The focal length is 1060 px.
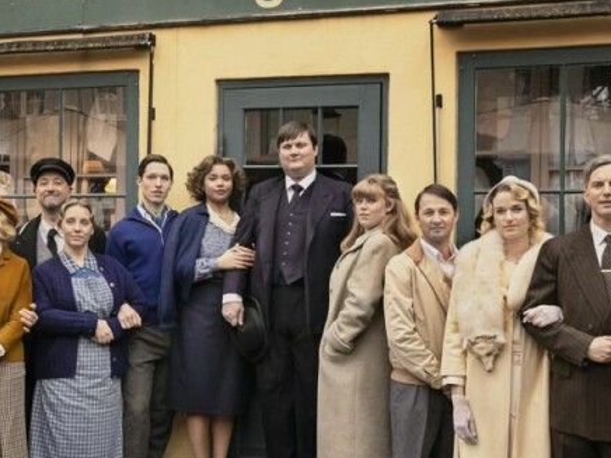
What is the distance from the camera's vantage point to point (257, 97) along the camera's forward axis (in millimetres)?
6289

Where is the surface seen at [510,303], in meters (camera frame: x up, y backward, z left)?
(-0.33, -4.70, -0.90)

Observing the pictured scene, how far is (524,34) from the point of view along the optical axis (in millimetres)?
5850

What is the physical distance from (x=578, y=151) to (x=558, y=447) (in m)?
1.90

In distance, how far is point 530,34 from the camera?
230 inches

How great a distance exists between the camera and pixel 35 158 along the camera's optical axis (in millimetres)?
6850

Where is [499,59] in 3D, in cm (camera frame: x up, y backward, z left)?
(92, -591, -105)

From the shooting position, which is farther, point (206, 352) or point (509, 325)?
point (206, 352)

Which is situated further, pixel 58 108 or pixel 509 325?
pixel 58 108

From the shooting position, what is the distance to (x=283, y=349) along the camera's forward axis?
5.62 meters

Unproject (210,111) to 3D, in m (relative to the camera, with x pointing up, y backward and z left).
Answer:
(0.71, -6.34, 0.57)

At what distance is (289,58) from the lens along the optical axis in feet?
20.4

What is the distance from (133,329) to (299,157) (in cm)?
131

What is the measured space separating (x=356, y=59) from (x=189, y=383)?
2066 mm

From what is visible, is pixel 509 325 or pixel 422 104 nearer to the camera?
pixel 509 325

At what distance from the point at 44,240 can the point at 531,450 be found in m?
2.86

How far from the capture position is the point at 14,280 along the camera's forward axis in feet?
17.3

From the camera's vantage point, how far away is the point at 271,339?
5.63 metres

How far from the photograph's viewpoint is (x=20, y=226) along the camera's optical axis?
21.7 feet

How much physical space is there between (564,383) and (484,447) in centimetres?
45

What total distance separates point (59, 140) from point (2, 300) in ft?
5.94
